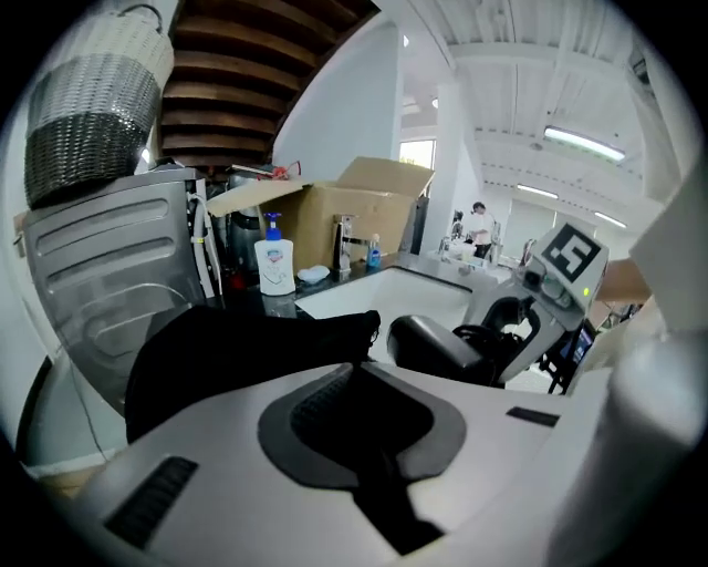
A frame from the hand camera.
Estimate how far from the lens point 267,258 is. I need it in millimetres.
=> 304mm
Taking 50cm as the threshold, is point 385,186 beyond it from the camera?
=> yes
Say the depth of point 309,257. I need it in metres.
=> 0.519m
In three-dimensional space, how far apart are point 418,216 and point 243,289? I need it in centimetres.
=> 187.1cm
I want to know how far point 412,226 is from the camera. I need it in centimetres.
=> 152.5cm
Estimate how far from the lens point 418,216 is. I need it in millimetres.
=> 1747mm
